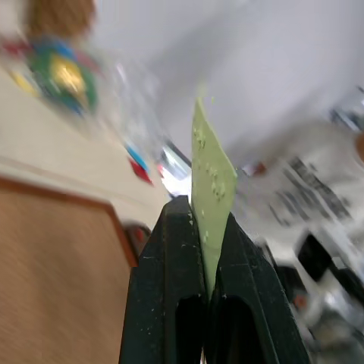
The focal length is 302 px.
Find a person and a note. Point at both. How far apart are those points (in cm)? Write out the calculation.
Person: pixel (330, 189), depth: about 95.0 cm
Note: pixel (212, 171), depth: about 6.8 cm
Offset across the image: about 52.5 cm
Depth offset = 95.0 - 6.8 = 88.2 cm
Total distance = sqrt(offset across the image^2 + depth offset^2) = sqrt(52.5^2 + 88.2^2) = 102.6 cm
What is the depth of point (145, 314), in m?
0.06
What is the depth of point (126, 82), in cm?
52.1
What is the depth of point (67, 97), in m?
0.42
